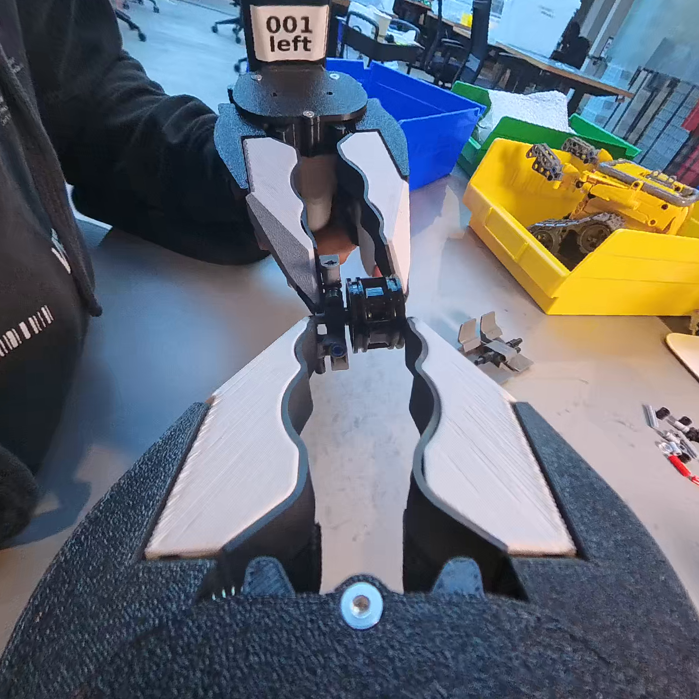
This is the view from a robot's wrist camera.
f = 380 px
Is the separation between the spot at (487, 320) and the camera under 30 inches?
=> Yes.
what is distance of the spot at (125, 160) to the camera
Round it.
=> 31 centimeters.
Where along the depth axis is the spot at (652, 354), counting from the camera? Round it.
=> 37 centimeters.
